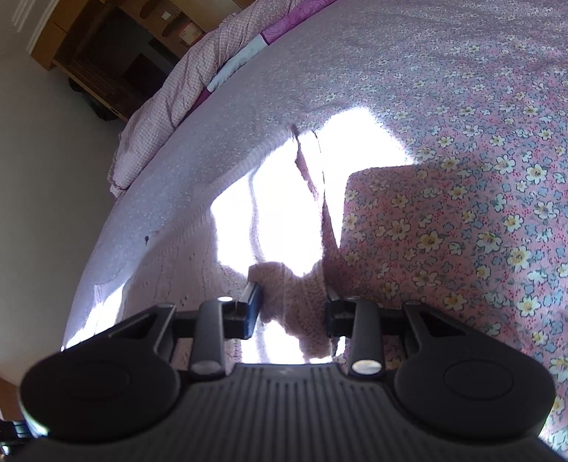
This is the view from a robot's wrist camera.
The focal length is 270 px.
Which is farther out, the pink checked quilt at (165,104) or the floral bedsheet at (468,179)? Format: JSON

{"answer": "pink checked quilt"}

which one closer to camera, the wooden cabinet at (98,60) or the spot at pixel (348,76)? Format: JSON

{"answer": "spot at pixel (348,76)"}

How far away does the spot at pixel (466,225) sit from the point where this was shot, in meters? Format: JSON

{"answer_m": 0.109}

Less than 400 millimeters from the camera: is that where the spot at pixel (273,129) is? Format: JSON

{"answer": true}

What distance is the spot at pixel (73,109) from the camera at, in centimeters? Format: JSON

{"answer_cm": 205.0}

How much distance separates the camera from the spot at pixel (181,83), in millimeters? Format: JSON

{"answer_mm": 911}

